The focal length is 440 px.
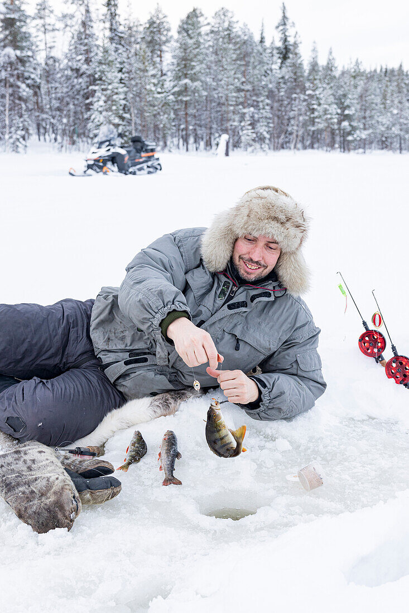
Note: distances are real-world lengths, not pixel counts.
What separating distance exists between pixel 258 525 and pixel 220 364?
45.6 inches

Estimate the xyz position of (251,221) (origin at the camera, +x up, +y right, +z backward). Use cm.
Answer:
(56, 31, -293)

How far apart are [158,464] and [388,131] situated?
208 feet

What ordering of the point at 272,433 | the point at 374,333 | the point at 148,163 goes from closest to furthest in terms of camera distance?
the point at 272,433
the point at 374,333
the point at 148,163

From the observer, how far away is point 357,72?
55969 millimetres

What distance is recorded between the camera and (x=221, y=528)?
204 cm

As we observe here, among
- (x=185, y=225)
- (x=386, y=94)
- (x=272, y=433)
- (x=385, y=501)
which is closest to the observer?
(x=385, y=501)

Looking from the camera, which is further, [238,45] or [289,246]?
[238,45]

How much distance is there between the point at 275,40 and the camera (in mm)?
46562

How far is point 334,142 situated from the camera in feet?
184

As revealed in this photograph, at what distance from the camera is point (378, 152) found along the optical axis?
188 feet

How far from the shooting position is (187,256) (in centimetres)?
320

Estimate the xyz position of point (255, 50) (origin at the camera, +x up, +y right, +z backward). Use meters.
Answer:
(26.85, 5.37, -46.25)

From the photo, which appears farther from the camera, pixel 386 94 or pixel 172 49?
pixel 386 94

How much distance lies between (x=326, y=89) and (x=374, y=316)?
165ft

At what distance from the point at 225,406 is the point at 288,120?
5124 cm

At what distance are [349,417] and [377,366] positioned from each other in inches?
29.1

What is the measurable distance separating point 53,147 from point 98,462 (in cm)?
3827

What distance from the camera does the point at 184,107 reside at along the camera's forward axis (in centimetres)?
4222

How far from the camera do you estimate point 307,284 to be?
3029 mm

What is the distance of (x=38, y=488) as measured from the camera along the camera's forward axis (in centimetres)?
201

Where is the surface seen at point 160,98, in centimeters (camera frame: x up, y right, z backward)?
(1808, -382, -3831)

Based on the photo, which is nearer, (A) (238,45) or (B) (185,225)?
(B) (185,225)
